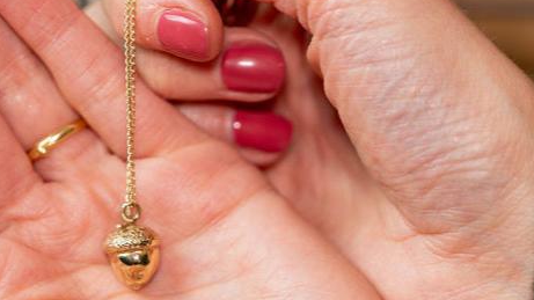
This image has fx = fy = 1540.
- If you measured the acorn cap with a tape, what would you get along its longest side?
- 0.012m
